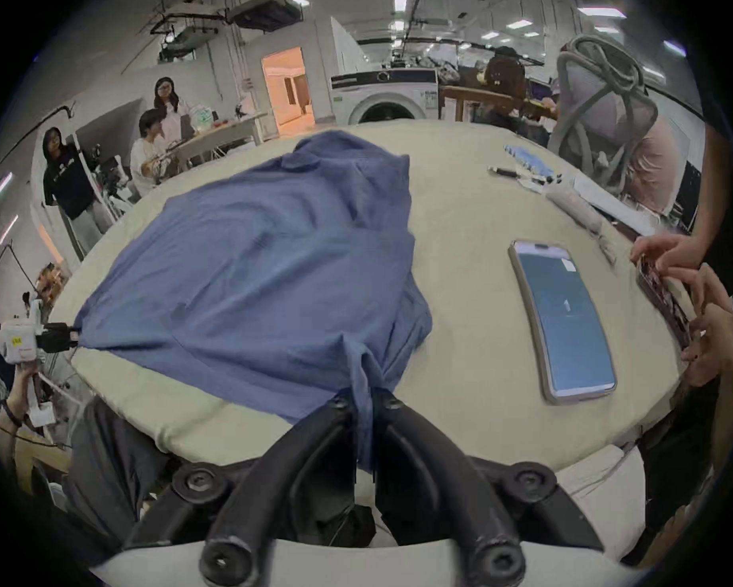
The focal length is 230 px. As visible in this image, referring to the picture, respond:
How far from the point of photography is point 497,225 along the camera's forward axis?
0.716 feet

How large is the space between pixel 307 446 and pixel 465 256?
18.8 centimetres

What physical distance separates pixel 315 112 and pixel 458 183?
626.9 cm

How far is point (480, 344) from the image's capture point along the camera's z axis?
0.139m

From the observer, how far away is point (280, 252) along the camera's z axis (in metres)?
0.209

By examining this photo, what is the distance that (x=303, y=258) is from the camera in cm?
18.6

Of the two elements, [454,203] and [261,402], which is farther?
[454,203]

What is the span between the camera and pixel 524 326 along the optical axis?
0.463ft

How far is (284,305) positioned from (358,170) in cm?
19.8

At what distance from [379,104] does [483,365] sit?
1.383 metres

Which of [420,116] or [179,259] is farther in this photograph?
[420,116]

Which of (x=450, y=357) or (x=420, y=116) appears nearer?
(x=450, y=357)

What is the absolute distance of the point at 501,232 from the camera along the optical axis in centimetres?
21.0

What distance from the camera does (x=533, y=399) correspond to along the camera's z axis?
109 mm

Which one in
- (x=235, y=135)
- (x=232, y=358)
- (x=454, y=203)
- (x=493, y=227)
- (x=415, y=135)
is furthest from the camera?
(x=235, y=135)

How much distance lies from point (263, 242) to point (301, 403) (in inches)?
6.69

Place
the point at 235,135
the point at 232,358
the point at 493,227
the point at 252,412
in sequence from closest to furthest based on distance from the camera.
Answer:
the point at 252,412
the point at 232,358
the point at 493,227
the point at 235,135

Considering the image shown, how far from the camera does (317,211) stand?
0.238m

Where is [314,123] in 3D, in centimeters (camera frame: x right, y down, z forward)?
(-131.6, -436.2, 464.4)

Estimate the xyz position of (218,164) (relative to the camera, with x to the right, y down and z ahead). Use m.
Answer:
(-0.649, -0.568, 0.749)

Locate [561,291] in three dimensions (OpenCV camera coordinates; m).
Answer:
(0.164, -0.001, 0.144)

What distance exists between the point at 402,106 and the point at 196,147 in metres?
1.244

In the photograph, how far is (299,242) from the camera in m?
0.208
